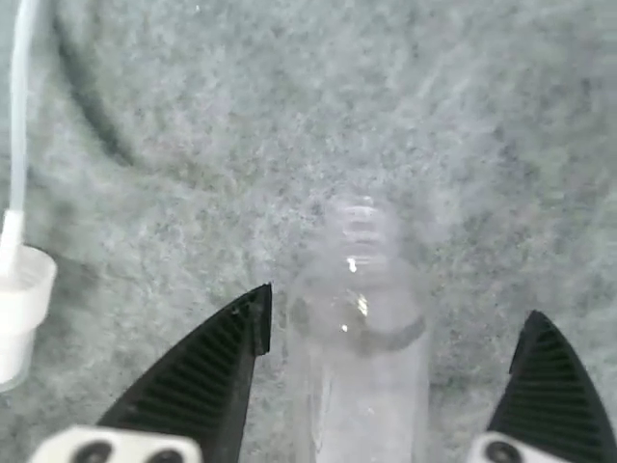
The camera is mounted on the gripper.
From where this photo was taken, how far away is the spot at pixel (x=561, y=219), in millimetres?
143 millimetres

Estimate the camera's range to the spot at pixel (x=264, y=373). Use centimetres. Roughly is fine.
16 centimetres

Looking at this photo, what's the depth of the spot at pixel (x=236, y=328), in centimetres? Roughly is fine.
11 centimetres

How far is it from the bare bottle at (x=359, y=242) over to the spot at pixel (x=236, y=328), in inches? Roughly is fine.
2 inches

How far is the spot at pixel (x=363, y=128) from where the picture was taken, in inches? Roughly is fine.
5 inches

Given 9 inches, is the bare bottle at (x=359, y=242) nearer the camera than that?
yes

